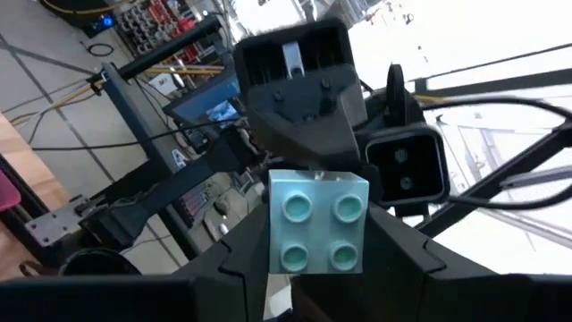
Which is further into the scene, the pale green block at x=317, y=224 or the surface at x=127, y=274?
surface at x=127, y=274
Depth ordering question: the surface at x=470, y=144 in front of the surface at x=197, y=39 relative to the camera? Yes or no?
no
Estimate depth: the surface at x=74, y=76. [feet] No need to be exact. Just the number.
9
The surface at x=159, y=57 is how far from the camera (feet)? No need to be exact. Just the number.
3
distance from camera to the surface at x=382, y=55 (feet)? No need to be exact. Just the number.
9
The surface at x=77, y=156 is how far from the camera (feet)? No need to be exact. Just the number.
8
